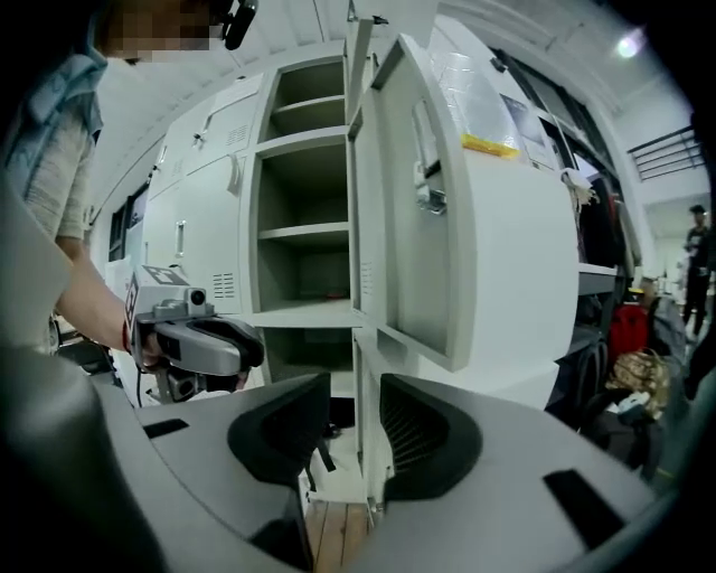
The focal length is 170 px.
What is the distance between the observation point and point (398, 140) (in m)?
0.16

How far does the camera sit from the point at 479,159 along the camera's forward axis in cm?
22.7

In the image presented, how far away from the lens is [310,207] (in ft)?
2.24

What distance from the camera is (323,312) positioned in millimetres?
372

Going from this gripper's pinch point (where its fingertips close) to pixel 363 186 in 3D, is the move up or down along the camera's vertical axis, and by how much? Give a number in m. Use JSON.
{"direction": "up", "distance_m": 0.245}

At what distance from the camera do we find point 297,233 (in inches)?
14.87

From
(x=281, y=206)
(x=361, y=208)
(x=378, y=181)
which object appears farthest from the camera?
(x=281, y=206)

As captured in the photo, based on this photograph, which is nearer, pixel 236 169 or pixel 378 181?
pixel 378 181

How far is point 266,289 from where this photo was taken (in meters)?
0.43

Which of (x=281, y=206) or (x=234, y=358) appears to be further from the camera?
(x=281, y=206)

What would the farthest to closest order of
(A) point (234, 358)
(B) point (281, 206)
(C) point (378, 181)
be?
(B) point (281, 206) > (C) point (378, 181) > (A) point (234, 358)

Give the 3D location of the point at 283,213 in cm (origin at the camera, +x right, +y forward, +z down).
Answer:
(-24.3, 52.4, -26.9)

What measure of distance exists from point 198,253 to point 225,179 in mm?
203

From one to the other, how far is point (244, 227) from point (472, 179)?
47.6 centimetres

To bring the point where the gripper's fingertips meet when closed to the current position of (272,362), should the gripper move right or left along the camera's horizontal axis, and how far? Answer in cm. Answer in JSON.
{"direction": "left", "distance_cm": 22.7}

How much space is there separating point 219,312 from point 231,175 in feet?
1.13

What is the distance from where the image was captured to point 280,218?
1.639 feet

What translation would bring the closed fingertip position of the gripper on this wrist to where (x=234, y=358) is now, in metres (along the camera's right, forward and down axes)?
(-0.092, 0.011, 0.003)

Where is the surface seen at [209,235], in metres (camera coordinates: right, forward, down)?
(-0.363, 0.336, -0.141)

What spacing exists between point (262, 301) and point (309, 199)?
19.98 inches

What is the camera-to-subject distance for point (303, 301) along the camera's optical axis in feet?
1.78

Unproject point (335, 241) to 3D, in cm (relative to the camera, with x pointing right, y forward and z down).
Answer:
(-5.7, 48.6, -14.9)

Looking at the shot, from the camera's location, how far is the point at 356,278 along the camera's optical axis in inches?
13.09

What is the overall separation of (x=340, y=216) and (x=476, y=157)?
54.3cm

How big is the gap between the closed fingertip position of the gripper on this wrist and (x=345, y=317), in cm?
24.6

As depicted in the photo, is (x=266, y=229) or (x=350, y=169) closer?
(x=350, y=169)

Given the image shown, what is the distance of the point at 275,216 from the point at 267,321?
321 millimetres
